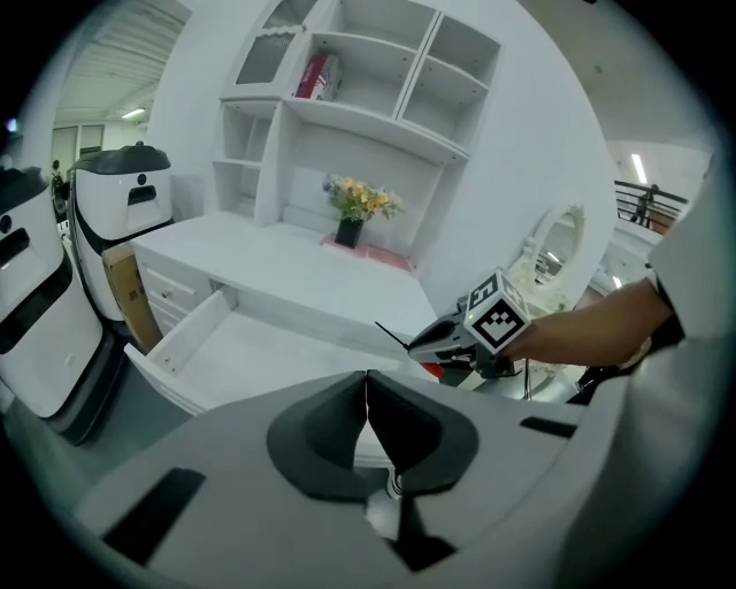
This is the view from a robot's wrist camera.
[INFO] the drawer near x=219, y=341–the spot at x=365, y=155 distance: 909 mm
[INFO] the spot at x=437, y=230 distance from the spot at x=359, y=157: 507 mm
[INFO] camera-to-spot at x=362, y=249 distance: 798 mm
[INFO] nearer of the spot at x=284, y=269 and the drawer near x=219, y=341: the drawer near x=219, y=341
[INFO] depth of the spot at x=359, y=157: 698 mm
